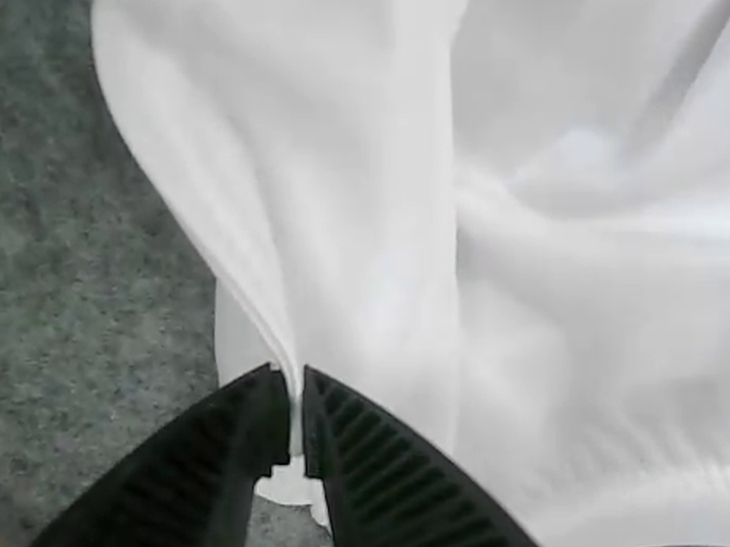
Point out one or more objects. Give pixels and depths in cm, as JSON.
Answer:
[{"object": "white shirt", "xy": [562, 240], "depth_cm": 16.4}]

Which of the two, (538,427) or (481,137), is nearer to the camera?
(481,137)

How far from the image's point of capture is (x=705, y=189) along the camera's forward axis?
162mm

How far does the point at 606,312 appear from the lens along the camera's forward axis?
0.17 meters

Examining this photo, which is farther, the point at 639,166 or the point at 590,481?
the point at 590,481

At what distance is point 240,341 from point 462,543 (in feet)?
0.30

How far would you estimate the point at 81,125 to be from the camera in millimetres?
148

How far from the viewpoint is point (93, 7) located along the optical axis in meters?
0.14

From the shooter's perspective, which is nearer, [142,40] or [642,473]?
[142,40]

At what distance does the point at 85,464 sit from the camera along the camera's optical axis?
0.599 ft

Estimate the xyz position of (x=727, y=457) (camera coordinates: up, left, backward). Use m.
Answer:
(-0.047, -0.092, -0.185)

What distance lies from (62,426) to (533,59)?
0.462 feet

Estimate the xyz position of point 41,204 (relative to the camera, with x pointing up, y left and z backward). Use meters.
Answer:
(0.015, 0.070, -0.154)

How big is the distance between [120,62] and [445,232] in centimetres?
7.5

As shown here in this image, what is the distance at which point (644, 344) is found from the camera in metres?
0.17

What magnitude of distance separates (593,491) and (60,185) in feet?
0.49

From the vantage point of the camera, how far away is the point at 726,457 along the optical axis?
185 mm

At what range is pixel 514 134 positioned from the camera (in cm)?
15.5
